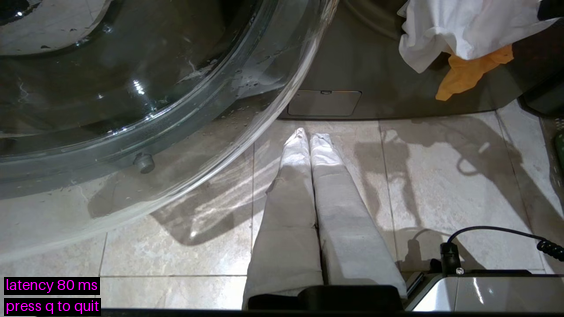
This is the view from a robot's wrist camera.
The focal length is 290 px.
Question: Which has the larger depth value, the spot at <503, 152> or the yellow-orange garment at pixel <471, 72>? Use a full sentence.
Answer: Of the spot at <503, 152> and the yellow-orange garment at pixel <471, 72>, the one farther from the camera is the spot at <503, 152>.

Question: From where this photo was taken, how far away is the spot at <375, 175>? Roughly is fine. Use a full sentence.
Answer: The camera is separated from the spot at <375, 175> by 72 cm.

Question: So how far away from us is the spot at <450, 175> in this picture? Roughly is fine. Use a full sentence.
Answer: The depth of the spot at <450, 175> is 72 cm.

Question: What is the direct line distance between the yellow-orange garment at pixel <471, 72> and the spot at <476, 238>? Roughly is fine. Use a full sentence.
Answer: The distance of the yellow-orange garment at pixel <471, 72> from the spot at <476, 238> is about 40 cm.

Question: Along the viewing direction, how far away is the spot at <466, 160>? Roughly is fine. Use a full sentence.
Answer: From the viewpoint of this photo, the spot at <466, 160> is 74 cm away.

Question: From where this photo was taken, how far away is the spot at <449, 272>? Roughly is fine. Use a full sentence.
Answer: The spot at <449, 272> lies at roughly 42 cm from the camera.

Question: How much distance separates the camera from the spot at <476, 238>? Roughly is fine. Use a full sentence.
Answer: The spot at <476, 238> appears at a camera distance of 67 cm.

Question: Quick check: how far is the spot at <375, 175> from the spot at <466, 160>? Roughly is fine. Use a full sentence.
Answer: In the real scene, the spot at <375, 175> and the spot at <466, 160> are separated by 25 cm, point to point.

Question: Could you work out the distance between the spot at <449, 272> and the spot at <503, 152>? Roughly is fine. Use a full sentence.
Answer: The real-world distance between the spot at <449, 272> and the spot at <503, 152> is approximately 51 cm.

